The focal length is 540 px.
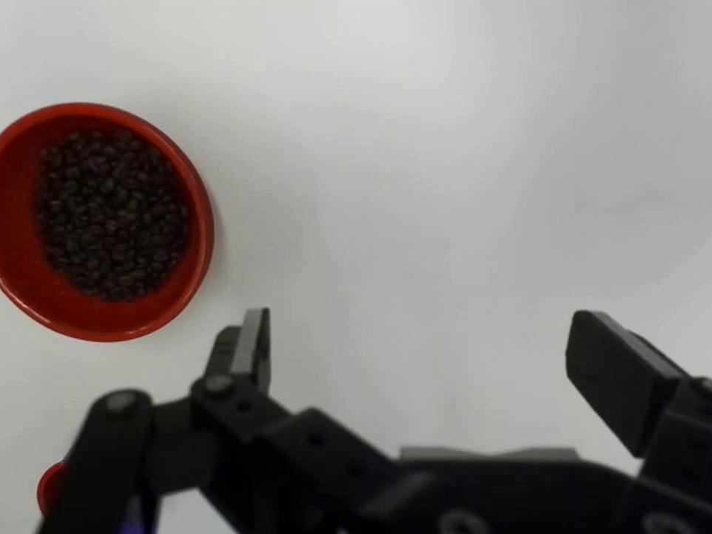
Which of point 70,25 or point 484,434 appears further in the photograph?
point 484,434

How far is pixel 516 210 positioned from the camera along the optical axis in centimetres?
42.8

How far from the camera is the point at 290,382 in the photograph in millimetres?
478

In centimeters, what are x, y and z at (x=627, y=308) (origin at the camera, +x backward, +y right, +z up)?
(-45.6, 21.7, -3.4)

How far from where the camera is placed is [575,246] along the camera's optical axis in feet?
1.44

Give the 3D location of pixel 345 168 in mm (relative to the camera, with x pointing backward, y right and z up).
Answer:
(-416, -9, 75)

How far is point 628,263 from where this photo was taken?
1.453ft

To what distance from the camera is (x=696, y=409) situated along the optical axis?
0.373 ft

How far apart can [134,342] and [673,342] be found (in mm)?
453

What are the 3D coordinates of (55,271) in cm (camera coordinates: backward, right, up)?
(-41.1, -23.5, -0.3)

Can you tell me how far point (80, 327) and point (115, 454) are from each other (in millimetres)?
344

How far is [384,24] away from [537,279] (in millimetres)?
227

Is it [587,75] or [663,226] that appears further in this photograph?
[663,226]

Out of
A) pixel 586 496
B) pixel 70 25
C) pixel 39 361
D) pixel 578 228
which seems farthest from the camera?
pixel 39 361

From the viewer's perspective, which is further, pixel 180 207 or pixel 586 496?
pixel 180 207

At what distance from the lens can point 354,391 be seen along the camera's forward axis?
48.1 centimetres

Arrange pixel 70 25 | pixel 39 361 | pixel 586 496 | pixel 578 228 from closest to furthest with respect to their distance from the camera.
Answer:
1. pixel 586 496
2. pixel 70 25
3. pixel 578 228
4. pixel 39 361

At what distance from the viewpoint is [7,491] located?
20.52 inches

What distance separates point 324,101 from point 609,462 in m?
0.40

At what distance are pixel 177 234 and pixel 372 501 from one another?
354 millimetres

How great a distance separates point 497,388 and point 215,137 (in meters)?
0.31

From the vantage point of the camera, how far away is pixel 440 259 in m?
0.44

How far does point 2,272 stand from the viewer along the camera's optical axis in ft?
1.24
